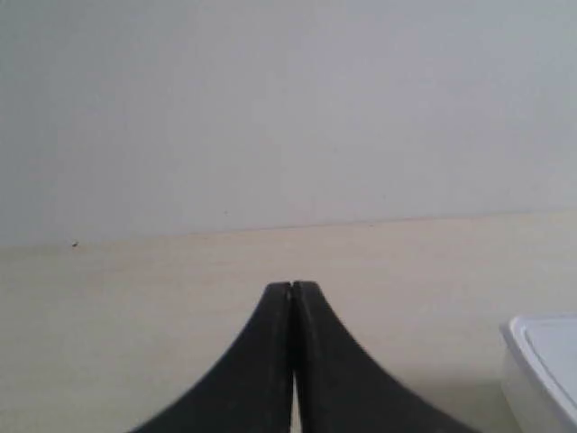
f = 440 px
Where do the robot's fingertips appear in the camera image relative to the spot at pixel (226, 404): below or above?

Above.

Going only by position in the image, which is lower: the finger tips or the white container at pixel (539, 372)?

The white container at pixel (539, 372).

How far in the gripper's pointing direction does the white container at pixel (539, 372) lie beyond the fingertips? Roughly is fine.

16 cm.

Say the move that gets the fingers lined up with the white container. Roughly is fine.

19 cm to the right and 17 cm down.

